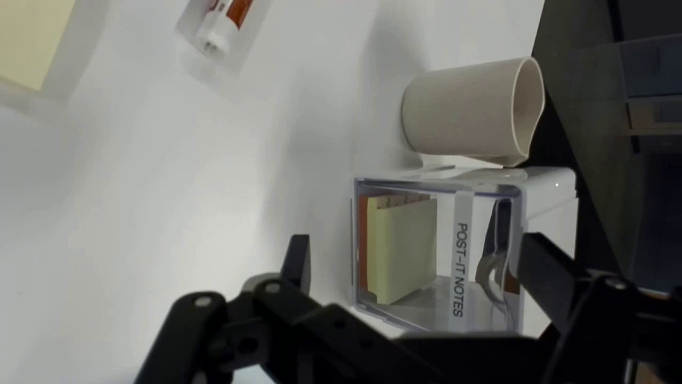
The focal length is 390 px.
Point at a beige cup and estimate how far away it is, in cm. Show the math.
Location: (475, 104)
Edges: (404, 128), (543, 107)
Size in the image = √((543 − 404)² + (128 − 107)²) = 141 px
Real size ≈ 12.3 cm
Distance from the camera = focal length × real size ÷ size in the image = 390 × 12.3 ÷ 141 = 34.0 cm
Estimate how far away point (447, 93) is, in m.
0.329
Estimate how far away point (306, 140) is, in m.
0.280
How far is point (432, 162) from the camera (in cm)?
41.3
